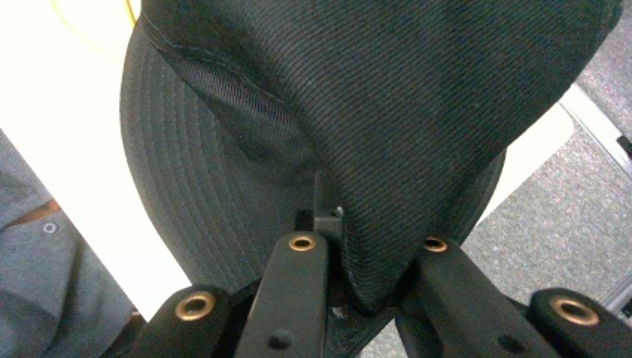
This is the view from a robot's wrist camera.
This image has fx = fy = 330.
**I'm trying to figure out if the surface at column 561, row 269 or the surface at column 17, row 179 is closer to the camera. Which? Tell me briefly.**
The surface at column 17, row 179, by the look of it.

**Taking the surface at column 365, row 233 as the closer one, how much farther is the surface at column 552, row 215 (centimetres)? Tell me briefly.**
The gap is 99.9 centimetres.

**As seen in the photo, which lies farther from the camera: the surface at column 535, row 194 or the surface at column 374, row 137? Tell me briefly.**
Farther: the surface at column 535, row 194

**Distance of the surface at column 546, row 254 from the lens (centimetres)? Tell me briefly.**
105.6 centimetres from the camera.

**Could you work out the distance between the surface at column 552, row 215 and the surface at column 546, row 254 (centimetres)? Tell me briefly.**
That's roughly 13.0 centimetres.

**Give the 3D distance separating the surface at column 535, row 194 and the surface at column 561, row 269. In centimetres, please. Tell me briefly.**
About 25.5 centimetres apart.

